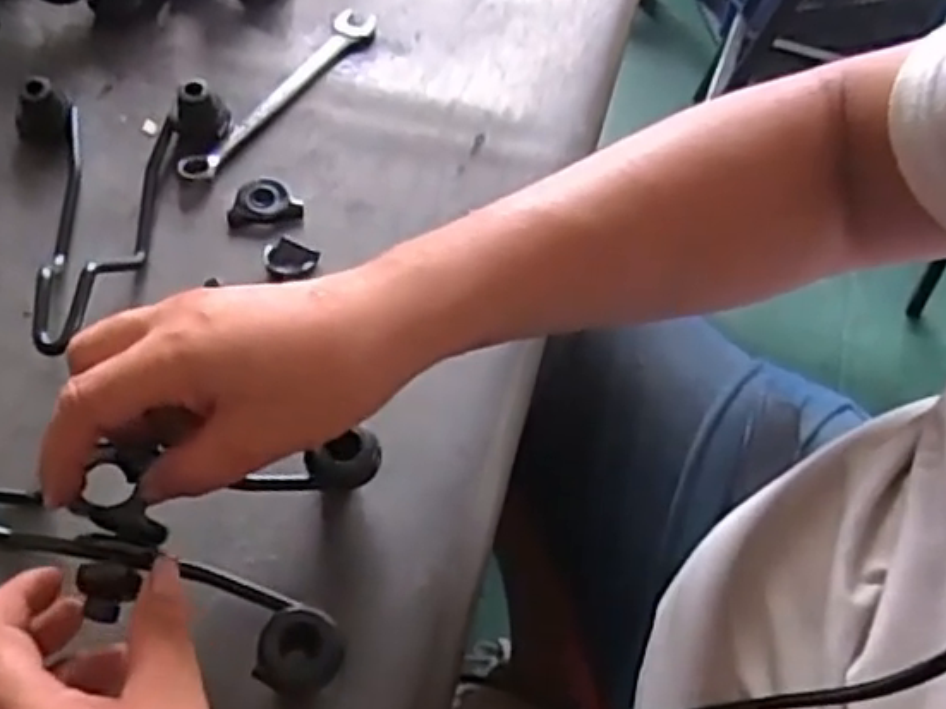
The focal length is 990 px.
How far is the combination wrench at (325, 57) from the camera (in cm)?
60.1
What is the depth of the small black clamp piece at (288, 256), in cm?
53.3
